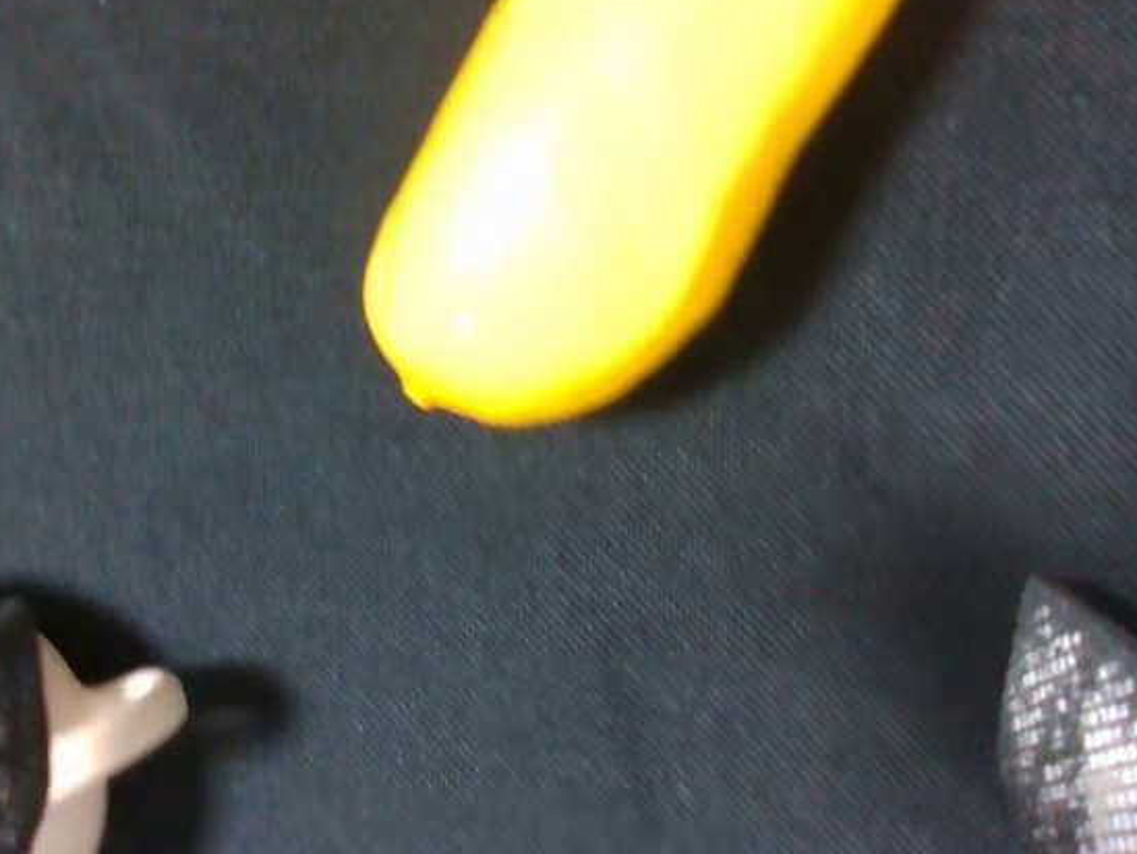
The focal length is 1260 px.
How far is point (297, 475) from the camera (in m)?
0.284
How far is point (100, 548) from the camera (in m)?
0.299
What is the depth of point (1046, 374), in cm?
24.2
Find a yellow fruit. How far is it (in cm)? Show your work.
Position in the image: (651, 75)
Opposite edges: (478, 37), (770, 207)
Span in the image = sqrt((770 - 478)^2 + (207 - 37)^2) = 338 px
Physical span: about 5.8 cm
Depth = focal length * physical span / span in the image = 1260 * 5.8 / 338 = 21.6 cm
